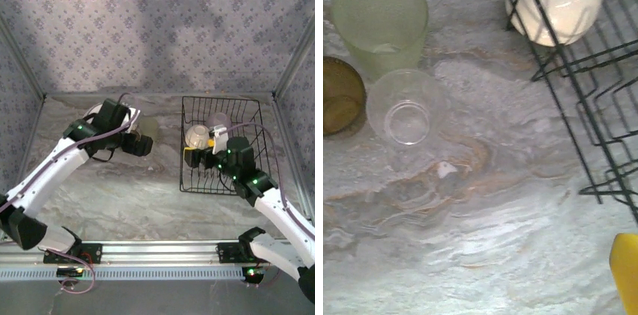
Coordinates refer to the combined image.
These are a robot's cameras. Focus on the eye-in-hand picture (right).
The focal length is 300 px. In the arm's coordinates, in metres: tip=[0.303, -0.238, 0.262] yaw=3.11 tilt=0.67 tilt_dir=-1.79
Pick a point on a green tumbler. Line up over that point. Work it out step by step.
Green tumbler: at (381, 19)
Where the gripper would land: (431, 217)
Gap right in the picture ≈ -0.050 m
Gap up in the picture ≈ 0.161 m
Picture right, in the arm's axes = (cos(yaw), sin(yaw)) = (cos(3.11), sin(3.11)) = (-1.000, 0.032)
Picture up, in the arm's axes = (-sin(yaw), cos(yaw)) = (-0.032, -1.000)
Move = gap right × picture right + gap up × picture up = -0.050 × (-1.000, 0.032) + 0.161 × (-0.032, -1.000) = (0.045, -0.163) m
Target = tip + move = (0.303, -0.238) + (0.045, -0.163) = (0.348, -0.401) m
Distance to move = √(0.045² + (-0.163)²) = 0.169 m
Lined up already (within 0.02 m)? 0.169 ≥ 0.02, so no
